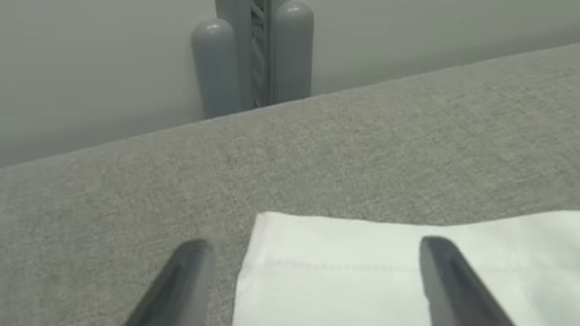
Estimate how far the spot at (319, 315) lies from the spot at (133, 99) in the physical scene. [centimetres] Roughly is fine.
41 cm.

The spot at (17, 252) is how far from the camera? [centimetres] Roughly is fine.
16 cm.

distance from camera to the spot at (529, 200)? [centimetres] Roughly is fine.
18 cm.

Measured from the camera, is the spot at (458, 272) farther than the spot at (133, 99)?
No.

Looking at this photo, what's the depth of the spot at (0, 45)? [centimetres] Roughly is fine.
43 cm.

Can you tell how far the spot at (18, 254) is from the camera? [centimetres] Roughly is fine.
16 cm.

depth from camera for the spot at (319, 315)
[centimetres] Roughly is fine.
15 cm.

